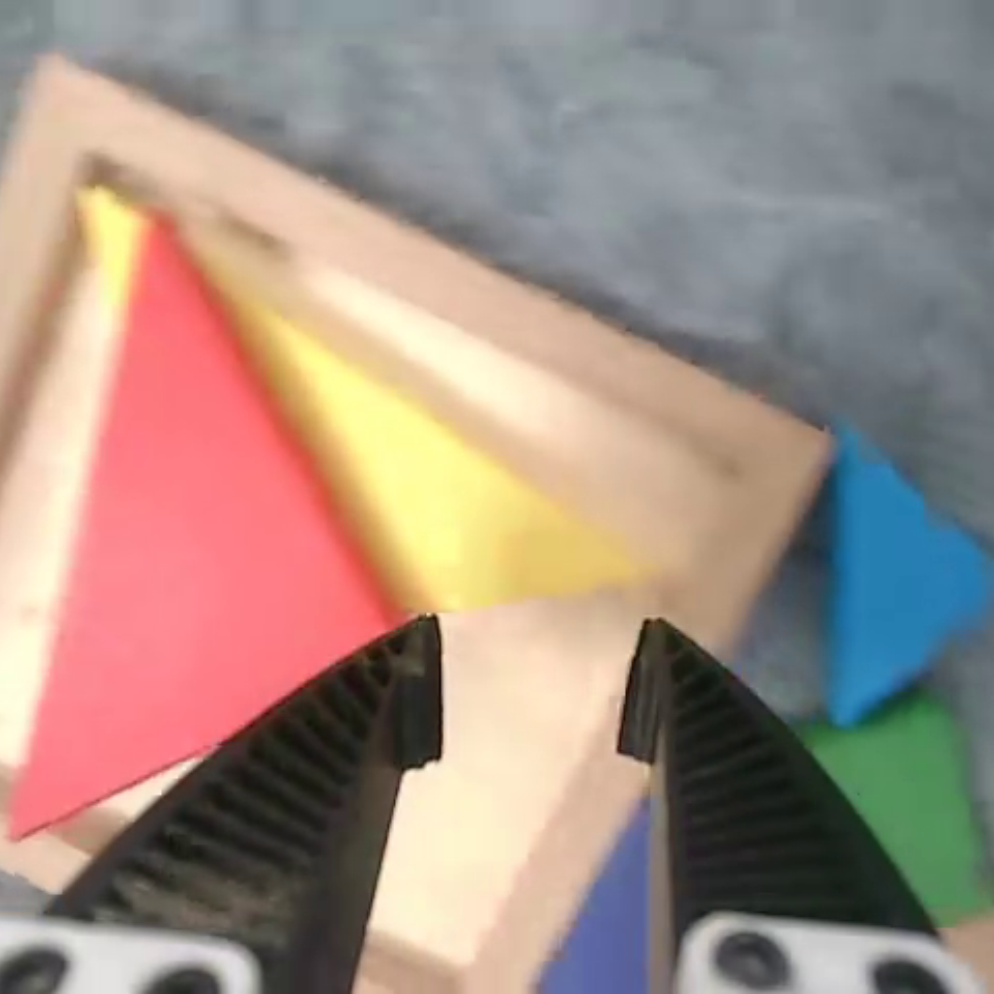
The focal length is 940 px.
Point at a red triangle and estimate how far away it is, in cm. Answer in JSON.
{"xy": [218, 585], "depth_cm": 14.2}
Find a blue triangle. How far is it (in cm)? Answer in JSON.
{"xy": [914, 580], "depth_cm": 14.0}
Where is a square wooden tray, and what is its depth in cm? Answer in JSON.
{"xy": [669, 456], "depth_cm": 13.9}
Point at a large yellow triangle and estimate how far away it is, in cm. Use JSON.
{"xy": [454, 529], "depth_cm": 14.2}
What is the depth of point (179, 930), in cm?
7.6
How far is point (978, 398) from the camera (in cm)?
14.3
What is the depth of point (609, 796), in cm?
14.9
